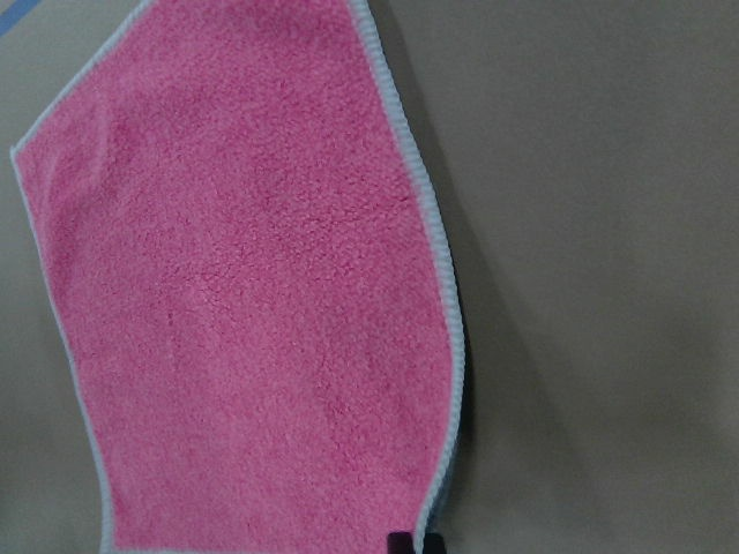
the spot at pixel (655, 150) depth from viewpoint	13 cm.
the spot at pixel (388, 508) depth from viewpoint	19 cm.
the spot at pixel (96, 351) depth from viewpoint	28 cm.
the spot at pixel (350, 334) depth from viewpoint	19 cm.
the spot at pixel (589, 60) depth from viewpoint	14 cm.
